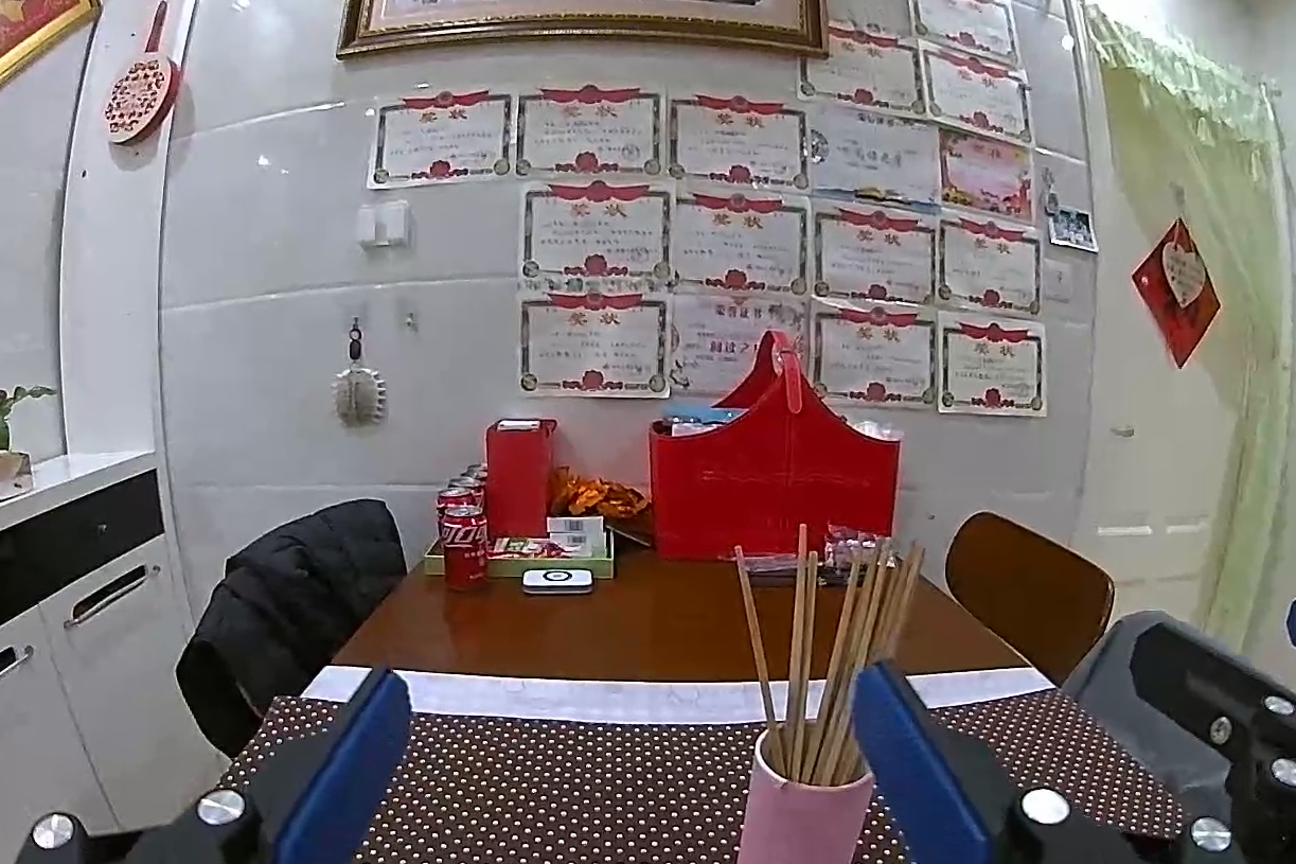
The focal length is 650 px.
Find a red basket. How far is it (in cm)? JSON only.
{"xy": [779, 466], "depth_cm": 102.6}
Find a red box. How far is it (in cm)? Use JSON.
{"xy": [519, 453], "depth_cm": 107.7}
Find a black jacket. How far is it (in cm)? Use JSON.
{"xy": [290, 601], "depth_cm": 75.1}
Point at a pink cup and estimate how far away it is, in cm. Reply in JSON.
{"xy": [796, 830], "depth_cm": 35.4}
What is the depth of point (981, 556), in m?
1.054
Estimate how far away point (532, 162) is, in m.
1.091
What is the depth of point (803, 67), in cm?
104.7
